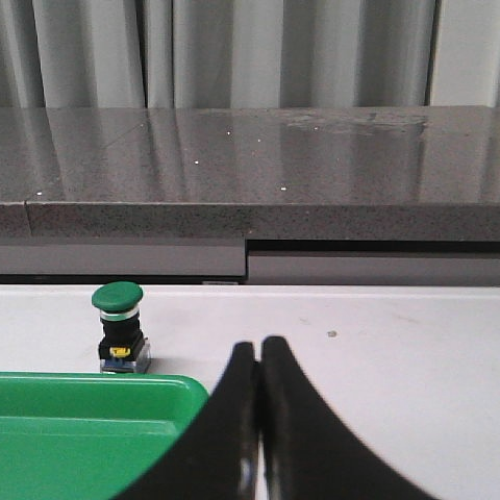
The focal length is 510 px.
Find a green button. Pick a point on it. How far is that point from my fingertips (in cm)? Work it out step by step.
Where the fingertips would meet: pixel (268, 378), depth ~ 11.7 cm
Green button: pixel (120, 296), depth ~ 39.1 cm
Ahead = object depth - fingertip depth = 39.1 - 11.7 = 27.4 cm
Right of the fingertips ~ -10.6 cm
Down from the fingertips ~ 1.3 cm
Total distance = sqrt(ahead**2 + right**2 + down**2) = sqrt(27.4**2 + (-10.6)**2 + 1.3**2) = 29.4 cm
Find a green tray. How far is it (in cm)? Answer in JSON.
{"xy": [51, 436], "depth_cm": 36.1}
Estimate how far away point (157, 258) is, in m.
0.56
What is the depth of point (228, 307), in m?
0.52
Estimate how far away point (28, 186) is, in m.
0.57
